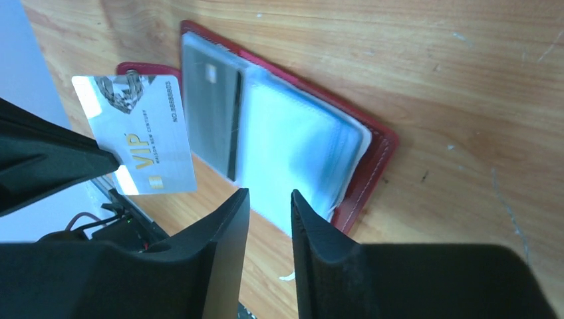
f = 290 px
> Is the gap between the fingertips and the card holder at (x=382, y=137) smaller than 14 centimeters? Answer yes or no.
yes
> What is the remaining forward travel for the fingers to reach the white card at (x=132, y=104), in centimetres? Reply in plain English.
Projected onto the approach axis, the distance from the fingertips to the white card comes to 4.2 centimeters.
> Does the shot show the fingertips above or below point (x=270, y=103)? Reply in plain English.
The fingertips appear below point (x=270, y=103) in the shot.
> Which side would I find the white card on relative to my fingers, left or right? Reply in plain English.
From the hand's current position, the white card is to the left.
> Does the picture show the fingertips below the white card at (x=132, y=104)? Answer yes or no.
Yes.
